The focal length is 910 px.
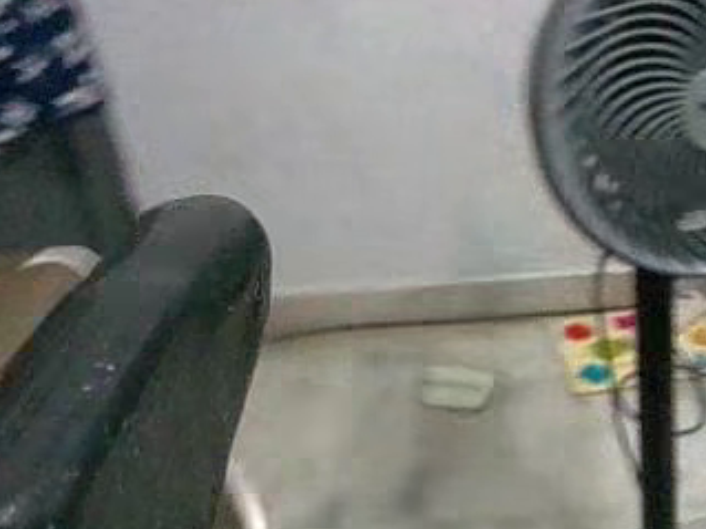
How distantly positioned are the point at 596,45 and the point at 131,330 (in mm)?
557

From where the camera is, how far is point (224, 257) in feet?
0.284

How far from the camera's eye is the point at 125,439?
0.067 meters

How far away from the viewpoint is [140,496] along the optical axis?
71 millimetres

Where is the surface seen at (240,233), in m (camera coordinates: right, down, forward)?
(-0.011, -0.003, 0.093)

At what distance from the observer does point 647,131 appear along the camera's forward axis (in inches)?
23.66

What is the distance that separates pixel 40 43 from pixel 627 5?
0.797 meters

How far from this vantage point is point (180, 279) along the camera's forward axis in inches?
3.14

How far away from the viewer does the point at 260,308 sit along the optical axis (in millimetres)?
103

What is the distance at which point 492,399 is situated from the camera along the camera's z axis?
1359 mm

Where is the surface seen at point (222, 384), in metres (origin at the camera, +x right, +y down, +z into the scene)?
(-0.012, 0.011, 0.087)

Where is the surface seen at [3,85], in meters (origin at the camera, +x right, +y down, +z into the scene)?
(-0.402, -0.211, 1.114)

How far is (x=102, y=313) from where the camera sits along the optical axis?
75 millimetres

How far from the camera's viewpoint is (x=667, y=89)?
0.588 meters

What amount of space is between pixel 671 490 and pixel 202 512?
86.0cm

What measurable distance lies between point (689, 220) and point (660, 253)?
3.2 cm

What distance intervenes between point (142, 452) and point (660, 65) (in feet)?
1.899
